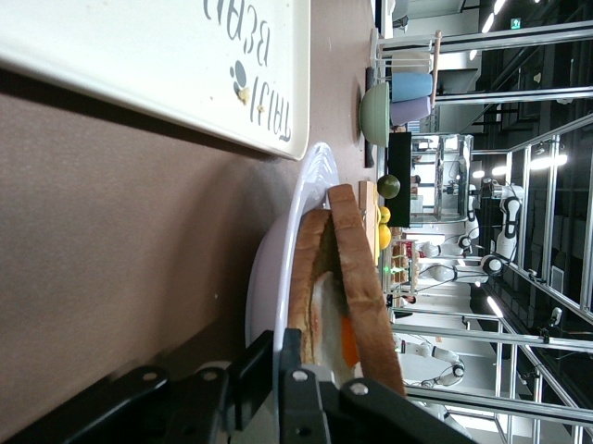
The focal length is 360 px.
camera range to pixel (238,248) - 20.3 cm.
depth to pixel (196,93) - 15.6 cm.
pixel (125,396) z-depth - 10.4 cm.
pixel (182,110) or pixel (135,205) nearer camera - Pixel (135,205).
distance from pixel (157,144) to pixel (196,93) - 3.6 cm.
distance from camera to pixel (251,106) - 21.2 cm.
